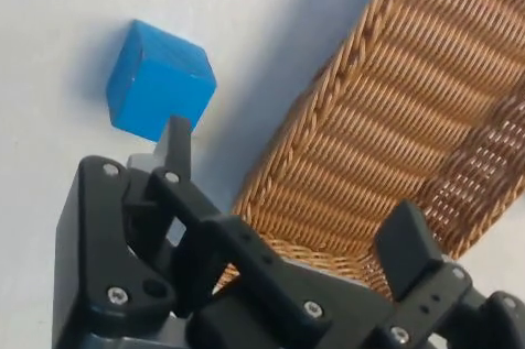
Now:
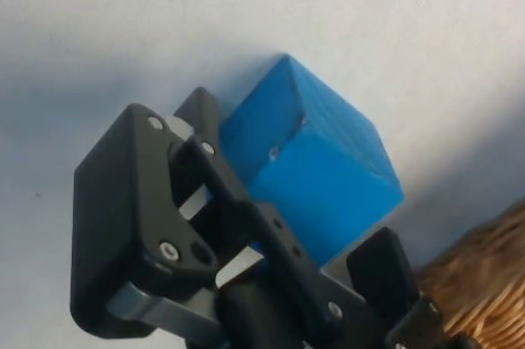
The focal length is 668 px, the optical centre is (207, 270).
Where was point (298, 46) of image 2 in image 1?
[140, 12]
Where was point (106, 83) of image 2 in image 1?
[36, 63]
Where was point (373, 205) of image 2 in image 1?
[201, 94]
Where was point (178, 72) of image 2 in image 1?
[75, 45]
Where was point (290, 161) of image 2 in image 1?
[143, 79]
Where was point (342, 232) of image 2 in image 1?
[190, 115]
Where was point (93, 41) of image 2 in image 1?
[21, 40]
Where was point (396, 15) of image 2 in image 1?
out of view
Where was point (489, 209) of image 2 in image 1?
[298, 86]
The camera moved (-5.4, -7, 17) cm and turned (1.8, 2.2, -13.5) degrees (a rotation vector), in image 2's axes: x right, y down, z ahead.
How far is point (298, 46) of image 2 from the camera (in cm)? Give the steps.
In image 1: (140, 12)
Lens distortion: small
Corrected for the turn = (140, 12) rotated by (-1.8, -2.2, 13.5) degrees = (174, 24)
Disparity in x = 174 - 298 = -124 px
Pixels from centre = 174 - 207 = -33 px
Depth = (focal length × move right - pixels from centre × move ahead) / disparity = (668 × (-5.4) - (-33) × 17) / (-124) = (-3607.2 - (-561)) / (-124) = -3046.2 / (-124) = 24.6 cm
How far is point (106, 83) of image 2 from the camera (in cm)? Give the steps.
In image 1: (36, 63)
Lens distortion: small
Corrected for the turn = (36, 63) rotated by (-1.8, -2.2, 13.5) degrees = (61, 47)
Disparity in x = 61 - 106 = -45 px
Pixels from centre = 61 - 207 = -146 px
Depth = (focal length × move right - pixels from centre × move ahead) / disparity = (668 × (-5.4) - (-146) × 17) / (-45) = (-3607.2 - (-2482)) / (-45) = -1125.2 / (-45) = 25.0 cm
